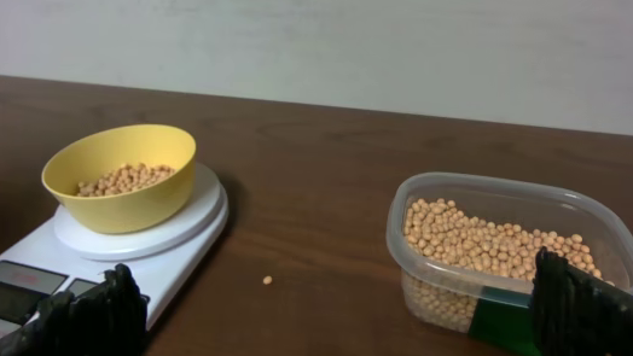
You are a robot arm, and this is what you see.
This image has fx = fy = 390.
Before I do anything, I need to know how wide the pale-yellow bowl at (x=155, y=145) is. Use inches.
I'd estimate 4.3 in.
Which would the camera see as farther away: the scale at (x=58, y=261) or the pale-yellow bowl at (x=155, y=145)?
The farther one is the pale-yellow bowl.
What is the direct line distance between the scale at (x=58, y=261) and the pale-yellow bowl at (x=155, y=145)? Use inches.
About 4.9 in, straight-line.
